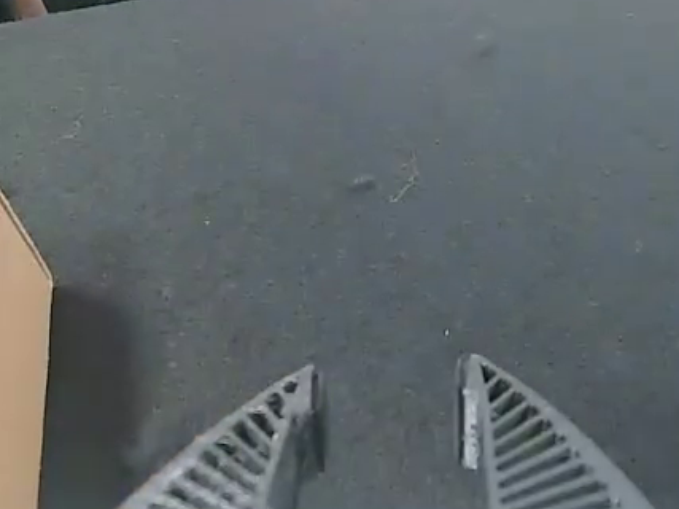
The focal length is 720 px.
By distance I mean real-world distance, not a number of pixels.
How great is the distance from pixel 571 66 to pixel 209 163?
170 mm

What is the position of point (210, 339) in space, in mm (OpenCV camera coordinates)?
(-46, 30, 260)

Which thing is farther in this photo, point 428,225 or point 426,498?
point 428,225

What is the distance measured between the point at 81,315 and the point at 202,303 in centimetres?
4.4

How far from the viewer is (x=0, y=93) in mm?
360

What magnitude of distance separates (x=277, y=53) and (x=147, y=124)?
0.073m

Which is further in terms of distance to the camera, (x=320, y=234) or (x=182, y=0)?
(x=182, y=0)

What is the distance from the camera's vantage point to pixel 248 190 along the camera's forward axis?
0.995 ft

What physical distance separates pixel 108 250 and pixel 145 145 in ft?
0.192

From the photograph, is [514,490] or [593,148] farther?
[593,148]

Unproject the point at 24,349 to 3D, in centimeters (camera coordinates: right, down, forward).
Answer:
(-10.0, 3.0, 23.6)

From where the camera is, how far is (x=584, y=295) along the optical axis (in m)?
0.254

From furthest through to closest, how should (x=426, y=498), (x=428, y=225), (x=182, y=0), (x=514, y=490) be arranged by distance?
(x=182, y=0)
(x=428, y=225)
(x=426, y=498)
(x=514, y=490)

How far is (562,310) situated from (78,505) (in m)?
0.170

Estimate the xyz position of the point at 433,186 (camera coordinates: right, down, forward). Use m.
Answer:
(0.038, -0.028, 0.293)

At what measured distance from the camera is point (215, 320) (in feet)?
0.869

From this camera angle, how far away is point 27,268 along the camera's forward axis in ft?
0.829

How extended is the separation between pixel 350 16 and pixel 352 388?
21.0 centimetres

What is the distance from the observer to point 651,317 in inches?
9.64

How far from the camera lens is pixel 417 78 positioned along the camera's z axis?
0.336 m

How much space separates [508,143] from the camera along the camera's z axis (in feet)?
0.997

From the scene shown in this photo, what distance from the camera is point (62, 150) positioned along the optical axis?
0.331 m

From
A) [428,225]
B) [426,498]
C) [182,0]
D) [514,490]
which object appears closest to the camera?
[514,490]
